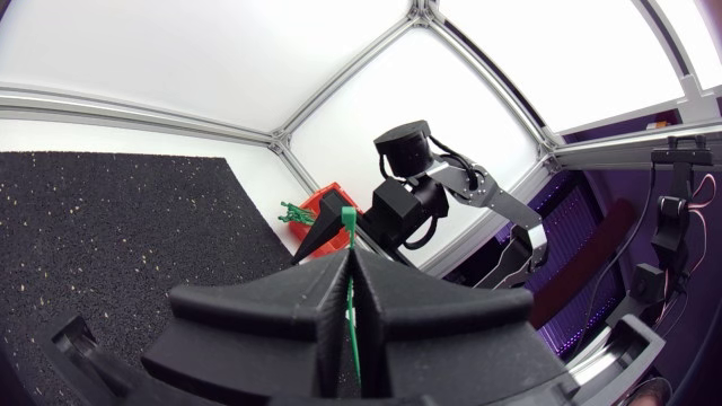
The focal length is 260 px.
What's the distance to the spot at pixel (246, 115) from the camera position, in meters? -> Roughly 0.714 m
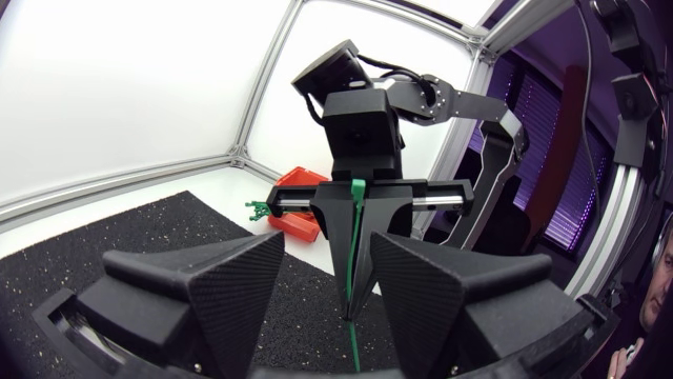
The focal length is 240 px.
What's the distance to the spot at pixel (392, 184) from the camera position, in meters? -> Roughly 0.164 m
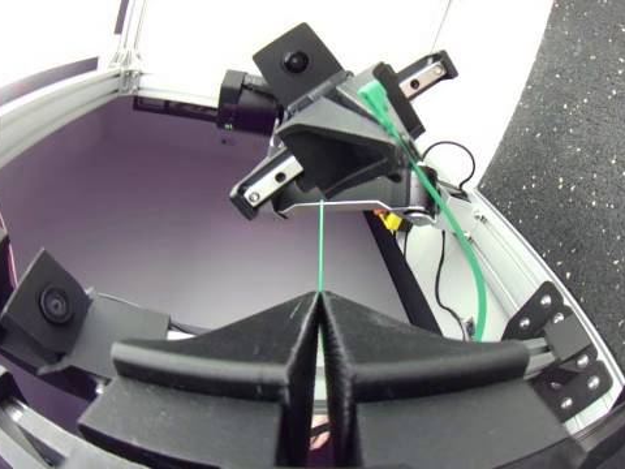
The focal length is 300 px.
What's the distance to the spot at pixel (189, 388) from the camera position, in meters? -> Roughly 0.039 m
